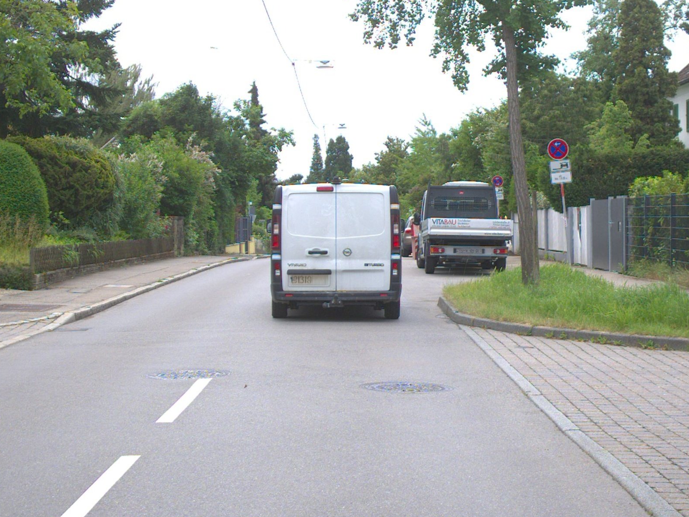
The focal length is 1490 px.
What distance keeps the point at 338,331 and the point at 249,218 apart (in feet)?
194

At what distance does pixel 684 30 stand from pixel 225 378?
59332mm

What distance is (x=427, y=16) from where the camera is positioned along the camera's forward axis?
2244cm

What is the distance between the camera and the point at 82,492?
8.07m

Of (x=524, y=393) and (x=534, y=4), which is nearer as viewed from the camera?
(x=524, y=393)

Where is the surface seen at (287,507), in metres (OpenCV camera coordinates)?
(-0.29, 1.27, 7.66)

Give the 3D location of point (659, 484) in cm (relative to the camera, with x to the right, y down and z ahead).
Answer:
(178, 127, 840)

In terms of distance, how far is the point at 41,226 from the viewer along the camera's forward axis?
31193 mm

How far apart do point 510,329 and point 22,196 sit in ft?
49.3

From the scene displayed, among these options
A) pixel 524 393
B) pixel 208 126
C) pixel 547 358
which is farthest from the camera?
pixel 208 126

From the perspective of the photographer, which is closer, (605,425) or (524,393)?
(605,425)

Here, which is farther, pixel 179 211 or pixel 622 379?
pixel 179 211

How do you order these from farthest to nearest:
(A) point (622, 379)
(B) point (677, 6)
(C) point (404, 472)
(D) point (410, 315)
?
(B) point (677, 6)
(D) point (410, 315)
(A) point (622, 379)
(C) point (404, 472)

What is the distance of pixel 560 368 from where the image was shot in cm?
1458

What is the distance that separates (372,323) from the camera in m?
20.3

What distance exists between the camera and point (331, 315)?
70.4ft

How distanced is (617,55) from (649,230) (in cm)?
3874

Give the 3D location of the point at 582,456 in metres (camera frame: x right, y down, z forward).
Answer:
(1.52, 1.25, 9.48)

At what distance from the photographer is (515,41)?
2274cm

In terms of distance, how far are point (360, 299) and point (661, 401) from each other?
327 inches

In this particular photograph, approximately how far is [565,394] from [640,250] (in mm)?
19953

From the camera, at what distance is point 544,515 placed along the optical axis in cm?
767

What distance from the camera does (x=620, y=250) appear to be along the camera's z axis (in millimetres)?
33761
